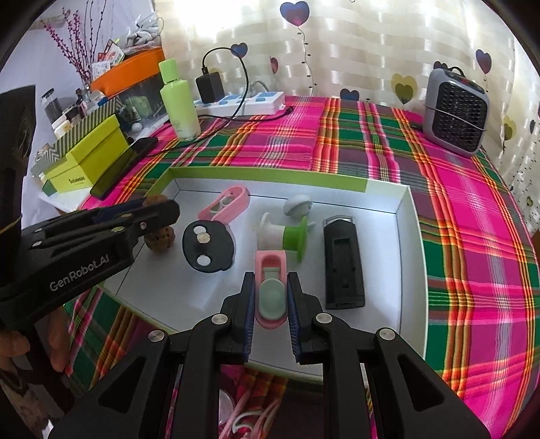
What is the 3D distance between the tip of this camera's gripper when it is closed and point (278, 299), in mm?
28

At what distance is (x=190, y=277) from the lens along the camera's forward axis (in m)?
0.158

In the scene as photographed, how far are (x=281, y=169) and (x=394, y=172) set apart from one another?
13.8cm

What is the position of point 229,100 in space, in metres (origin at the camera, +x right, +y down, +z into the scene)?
(-0.080, -0.259, 0.367)

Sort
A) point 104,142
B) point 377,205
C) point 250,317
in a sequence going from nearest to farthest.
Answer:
point 250,317, point 377,205, point 104,142

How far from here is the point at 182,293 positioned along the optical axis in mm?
150

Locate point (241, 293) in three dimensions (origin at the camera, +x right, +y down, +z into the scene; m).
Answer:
(-0.012, 0.031, 0.094)

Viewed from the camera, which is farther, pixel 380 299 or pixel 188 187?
pixel 188 187

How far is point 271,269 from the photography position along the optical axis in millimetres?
116

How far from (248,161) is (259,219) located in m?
0.096

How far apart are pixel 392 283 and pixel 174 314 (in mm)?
166

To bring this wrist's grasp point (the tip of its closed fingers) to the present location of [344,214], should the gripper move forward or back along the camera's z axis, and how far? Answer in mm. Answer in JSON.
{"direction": "forward", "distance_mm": 44}

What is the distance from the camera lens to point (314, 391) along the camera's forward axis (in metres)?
0.096

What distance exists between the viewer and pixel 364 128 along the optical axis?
0.903 ft

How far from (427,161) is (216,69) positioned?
52.9 centimetres

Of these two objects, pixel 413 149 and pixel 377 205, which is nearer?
pixel 377 205

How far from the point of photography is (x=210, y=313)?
0.137m

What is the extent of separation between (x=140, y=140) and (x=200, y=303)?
37.6 cm

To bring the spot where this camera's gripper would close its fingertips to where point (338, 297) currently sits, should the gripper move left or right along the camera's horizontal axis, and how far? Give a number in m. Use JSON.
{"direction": "right", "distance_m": 0.041}

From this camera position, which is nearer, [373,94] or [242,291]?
[242,291]

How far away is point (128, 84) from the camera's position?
0.338 meters

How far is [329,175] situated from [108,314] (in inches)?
9.40

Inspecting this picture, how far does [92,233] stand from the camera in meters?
0.079

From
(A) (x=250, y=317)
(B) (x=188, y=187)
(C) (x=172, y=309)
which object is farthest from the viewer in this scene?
(B) (x=188, y=187)

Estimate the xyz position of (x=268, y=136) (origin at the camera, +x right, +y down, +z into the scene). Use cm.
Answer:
(0.1, -12.9, 27.8)

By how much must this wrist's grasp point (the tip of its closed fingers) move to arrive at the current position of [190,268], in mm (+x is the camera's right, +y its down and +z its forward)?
(-66, -1, 33)

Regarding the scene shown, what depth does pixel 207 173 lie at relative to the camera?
19.7cm
